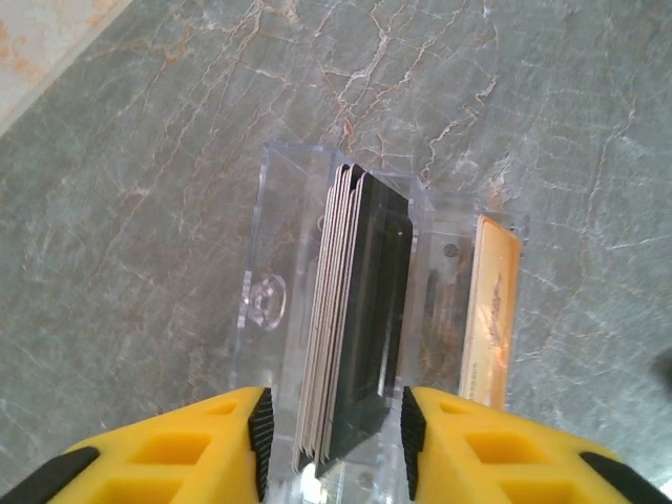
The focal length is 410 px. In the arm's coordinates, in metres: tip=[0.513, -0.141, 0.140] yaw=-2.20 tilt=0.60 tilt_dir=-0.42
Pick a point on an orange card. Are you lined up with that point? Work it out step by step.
Orange card: pixel (491, 315)
Where the gripper would land if lowered vertically: (350, 384)
Gap right in the image ≈ 0.053 m
Gap up in the image ≈ 0.017 m
Image right, in the arm's axes = (cos(yaw), sin(yaw)) = (cos(-2.20), sin(-2.20)) = (-0.589, -0.808)
Image up, in the arm's axes = (-sin(yaw), cos(yaw)) = (0.808, -0.589)
Move = gap right × image right + gap up × image up = 0.053 × (-0.589, -0.808) + 0.017 × (0.808, -0.589) = (-0.017, -0.053) m
Target = tip + move = (0.513, -0.141) + (-0.017, -0.053) = (0.496, -0.194) m
Length of the move = √((-0.017)² + (-0.053)²) = 0.056 m
Lined up (within 0.02 m)? 0.056 ≥ 0.02, so no
